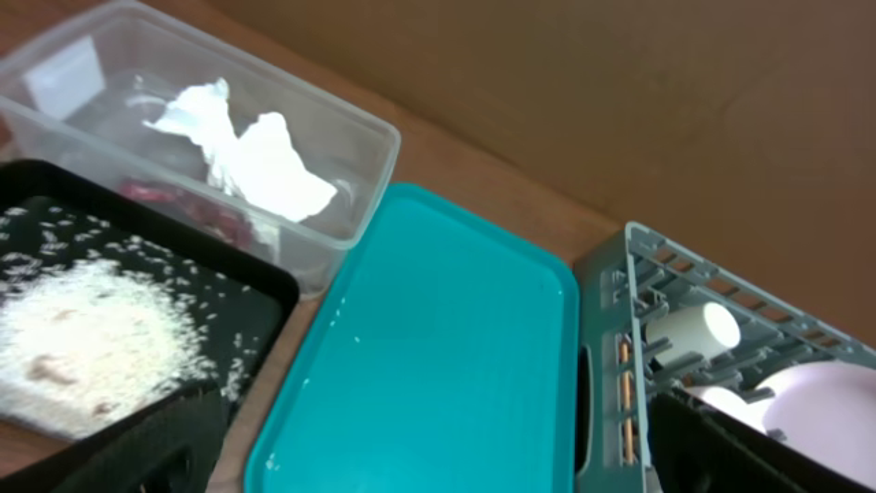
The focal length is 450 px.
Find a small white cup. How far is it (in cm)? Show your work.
Pixel: (701, 327)
Endpoints: (681, 310), (703, 357)
Apparent size = √((703 − 681)² + (357 − 310)²) = 52 px
Real size ≈ 6.0 cm
Depth = focal length × real size ÷ apparent size = 450 × 6.0 ÷ 52 = 51.9 cm
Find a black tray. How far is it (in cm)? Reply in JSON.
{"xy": [59, 197], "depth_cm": 40.8}
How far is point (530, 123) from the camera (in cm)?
67.8
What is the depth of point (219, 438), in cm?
9.5
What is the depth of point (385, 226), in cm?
55.4
